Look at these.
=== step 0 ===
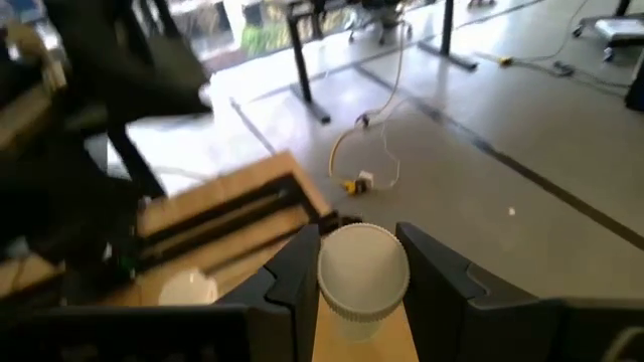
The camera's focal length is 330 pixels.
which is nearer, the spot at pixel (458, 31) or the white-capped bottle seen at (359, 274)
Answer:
the white-capped bottle seen at (359, 274)
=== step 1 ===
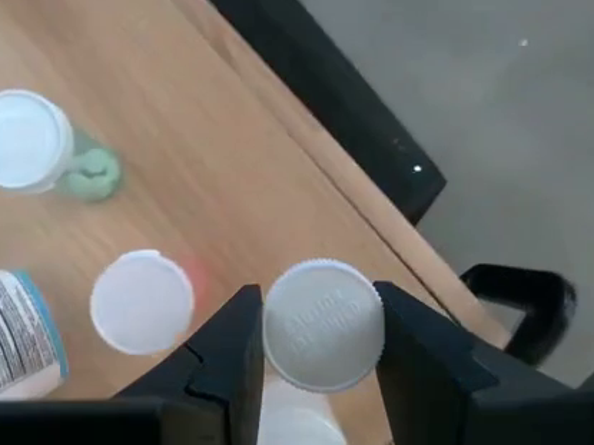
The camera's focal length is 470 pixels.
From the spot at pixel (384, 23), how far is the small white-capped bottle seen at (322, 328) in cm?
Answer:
125.2 centimetres
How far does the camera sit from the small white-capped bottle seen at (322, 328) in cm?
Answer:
9.5 centimetres
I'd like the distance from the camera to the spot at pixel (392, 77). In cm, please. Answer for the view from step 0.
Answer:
268.1 centimetres
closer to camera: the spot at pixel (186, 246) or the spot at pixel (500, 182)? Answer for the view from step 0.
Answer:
the spot at pixel (186, 246)
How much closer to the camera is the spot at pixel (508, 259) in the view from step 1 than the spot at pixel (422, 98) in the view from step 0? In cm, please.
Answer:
118.9 centimetres
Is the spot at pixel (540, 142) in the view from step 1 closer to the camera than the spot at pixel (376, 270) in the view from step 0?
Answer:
no
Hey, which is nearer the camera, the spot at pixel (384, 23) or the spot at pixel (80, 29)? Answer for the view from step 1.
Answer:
the spot at pixel (80, 29)
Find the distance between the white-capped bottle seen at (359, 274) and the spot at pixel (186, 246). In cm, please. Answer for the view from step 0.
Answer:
56.9 centimetres
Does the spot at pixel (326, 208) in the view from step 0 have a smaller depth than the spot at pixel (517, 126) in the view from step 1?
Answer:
yes
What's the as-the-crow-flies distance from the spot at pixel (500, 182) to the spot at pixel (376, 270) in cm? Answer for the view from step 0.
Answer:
184.8 centimetres
